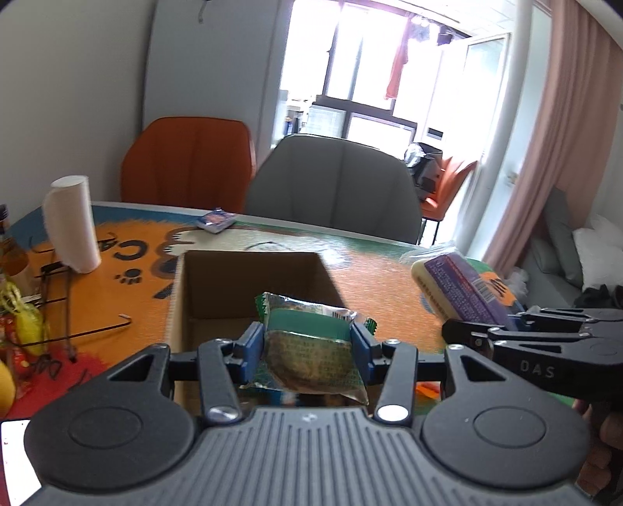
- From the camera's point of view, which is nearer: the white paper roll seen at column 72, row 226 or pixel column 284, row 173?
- The closer one is the white paper roll seen at column 72, row 226.
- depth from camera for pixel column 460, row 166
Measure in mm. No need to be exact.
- Depth: 1753 mm.
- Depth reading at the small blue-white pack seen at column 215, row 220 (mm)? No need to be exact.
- Depth: 531 mm.
